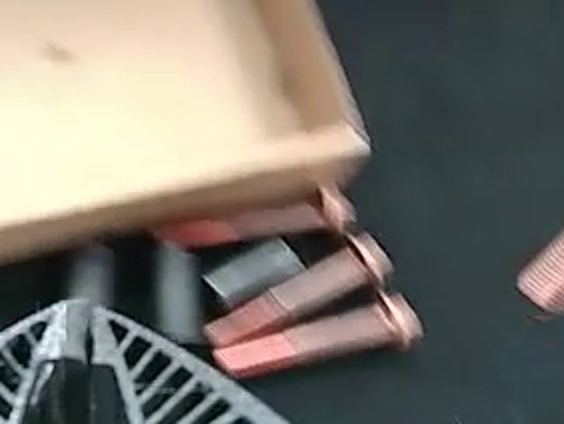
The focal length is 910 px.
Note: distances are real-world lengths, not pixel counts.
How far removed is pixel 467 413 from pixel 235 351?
93 mm

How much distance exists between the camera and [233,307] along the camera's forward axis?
33.9 cm

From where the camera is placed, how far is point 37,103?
35.5cm

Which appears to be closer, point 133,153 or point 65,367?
point 65,367

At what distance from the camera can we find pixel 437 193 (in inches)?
15.60

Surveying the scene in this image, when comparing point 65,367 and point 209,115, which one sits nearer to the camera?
point 65,367

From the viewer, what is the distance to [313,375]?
345 millimetres

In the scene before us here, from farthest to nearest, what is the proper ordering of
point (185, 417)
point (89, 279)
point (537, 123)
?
point (537, 123) → point (89, 279) → point (185, 417)

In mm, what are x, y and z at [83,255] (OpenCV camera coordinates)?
(-73, 16, 328)

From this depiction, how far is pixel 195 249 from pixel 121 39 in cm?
10.1

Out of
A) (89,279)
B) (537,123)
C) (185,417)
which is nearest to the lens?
(185,417)

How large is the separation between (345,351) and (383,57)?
0.466 feet

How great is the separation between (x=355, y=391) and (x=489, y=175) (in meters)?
0.12

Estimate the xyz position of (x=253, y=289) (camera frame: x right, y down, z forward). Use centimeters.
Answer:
(-1.1, 2.9, 34.4)

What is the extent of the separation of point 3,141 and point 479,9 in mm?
237

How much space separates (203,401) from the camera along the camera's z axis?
0.11m

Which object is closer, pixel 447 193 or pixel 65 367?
pixel 65 367

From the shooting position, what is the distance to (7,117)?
348 millimetres

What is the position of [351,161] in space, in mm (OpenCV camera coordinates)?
(26, -19, 354)

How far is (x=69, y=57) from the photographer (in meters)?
0.37

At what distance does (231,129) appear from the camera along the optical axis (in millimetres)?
377

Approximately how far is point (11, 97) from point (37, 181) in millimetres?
39

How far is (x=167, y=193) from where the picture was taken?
0.32 m
